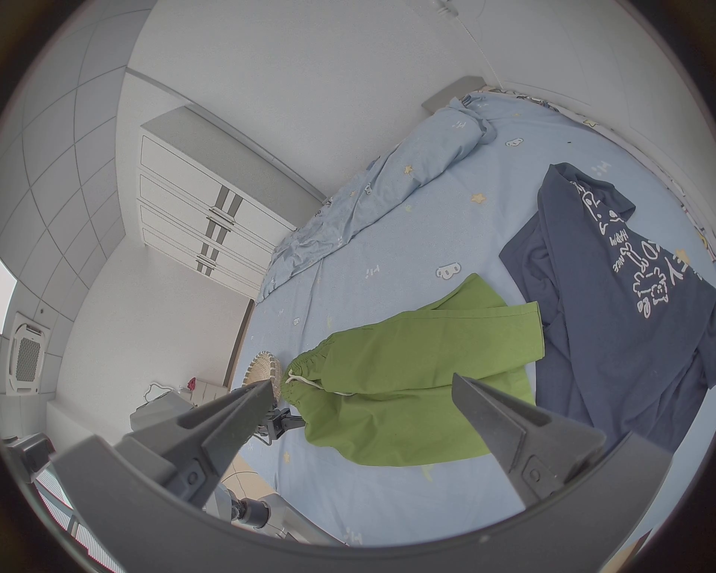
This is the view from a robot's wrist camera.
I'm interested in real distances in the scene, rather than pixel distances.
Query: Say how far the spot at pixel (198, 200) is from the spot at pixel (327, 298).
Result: Going straight from the spot at pixel (198, 200) to the spot at pixel (327, 298) covers 147.5 cm.
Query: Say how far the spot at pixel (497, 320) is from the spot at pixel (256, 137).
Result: Going straight from the spot at pixel (497, 320) to the spot at pixel (256, 137) covers 194.9 cm.
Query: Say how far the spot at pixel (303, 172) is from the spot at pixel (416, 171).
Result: Going straight from the spot at pixel (303, 172) to the spot at pixel (416, 171) covers 136.7 cm.
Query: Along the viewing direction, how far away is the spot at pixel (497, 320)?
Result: Seen from the camera, the spot at pixel (497, 320) lies at a depth of 23.8 cm.
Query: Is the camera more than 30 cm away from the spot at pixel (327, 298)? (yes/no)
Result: yes
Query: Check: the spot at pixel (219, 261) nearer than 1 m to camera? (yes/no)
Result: no
